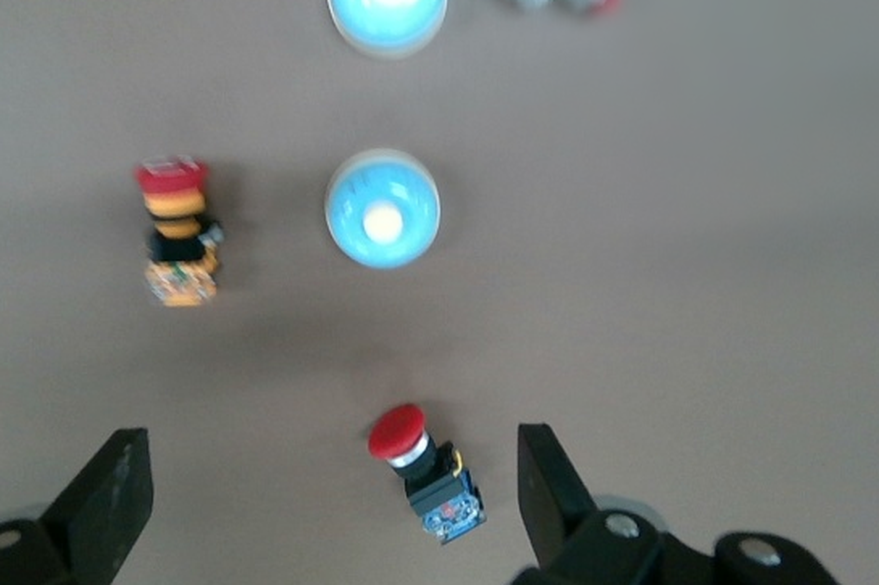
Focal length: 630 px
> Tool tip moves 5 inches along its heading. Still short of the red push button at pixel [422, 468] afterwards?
Yes
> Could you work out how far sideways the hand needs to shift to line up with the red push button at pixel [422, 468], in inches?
right by 1.6
